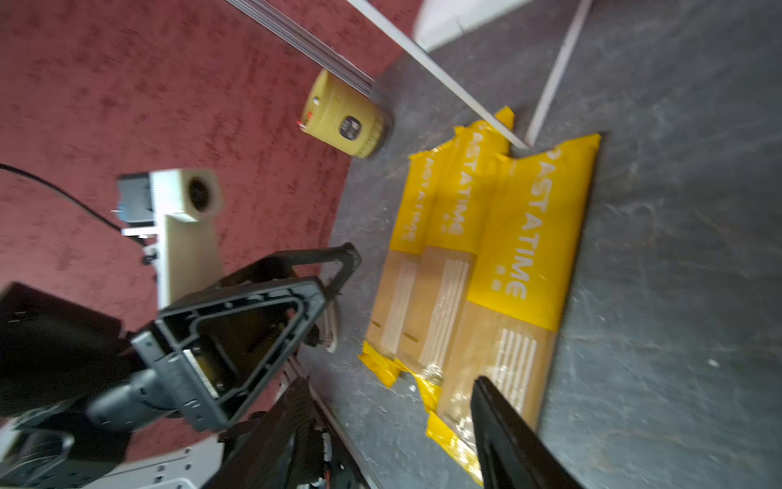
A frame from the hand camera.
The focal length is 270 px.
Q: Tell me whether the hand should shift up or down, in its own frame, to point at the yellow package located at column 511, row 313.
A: down
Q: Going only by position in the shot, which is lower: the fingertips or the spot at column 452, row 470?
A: the spot at column 452, row 470
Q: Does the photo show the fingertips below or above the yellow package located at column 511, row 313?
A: below
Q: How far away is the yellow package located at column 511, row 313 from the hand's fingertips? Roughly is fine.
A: 0.17 m
